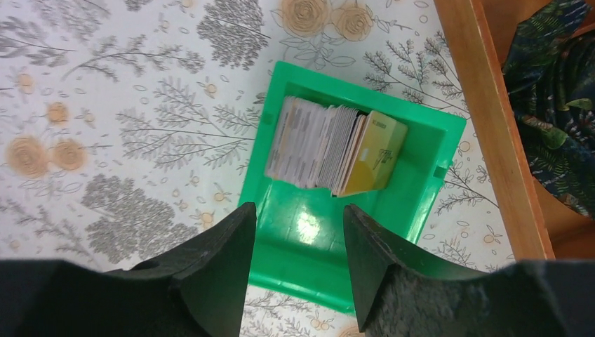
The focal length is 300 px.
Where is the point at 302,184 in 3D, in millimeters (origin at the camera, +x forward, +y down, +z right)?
(196, 8, 1)

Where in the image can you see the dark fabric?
[554,98]

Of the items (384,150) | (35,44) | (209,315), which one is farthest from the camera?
(35,44)

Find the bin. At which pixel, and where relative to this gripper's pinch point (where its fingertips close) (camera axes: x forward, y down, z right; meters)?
(421, 189), offset (0.045, -0.007, 0.078)

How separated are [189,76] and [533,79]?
0.867ft

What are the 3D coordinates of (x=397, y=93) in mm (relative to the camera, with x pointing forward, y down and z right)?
(254, -66, 81)

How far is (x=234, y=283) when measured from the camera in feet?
0.343

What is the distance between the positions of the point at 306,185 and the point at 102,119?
20.6 centimetres

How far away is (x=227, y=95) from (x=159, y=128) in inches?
2.73

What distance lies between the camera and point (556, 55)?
18.9 cm

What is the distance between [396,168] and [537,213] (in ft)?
0.344

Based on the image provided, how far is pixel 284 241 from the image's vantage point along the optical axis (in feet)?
0.936

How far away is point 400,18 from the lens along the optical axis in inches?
9.55

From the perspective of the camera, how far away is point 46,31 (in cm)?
26.0

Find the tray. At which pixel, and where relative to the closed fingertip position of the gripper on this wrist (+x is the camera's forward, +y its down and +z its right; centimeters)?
(485, 105), offset (7.6, -6.8, 13.9)

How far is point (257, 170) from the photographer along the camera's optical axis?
0.193 m

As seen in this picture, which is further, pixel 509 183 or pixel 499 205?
pixel 499 205

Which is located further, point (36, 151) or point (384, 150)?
point (36, 151)

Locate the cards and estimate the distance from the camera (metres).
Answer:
(316, 144), 0.190 metres

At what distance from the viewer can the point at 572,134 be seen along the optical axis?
19.7cm

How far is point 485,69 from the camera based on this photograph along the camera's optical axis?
20.7 cm
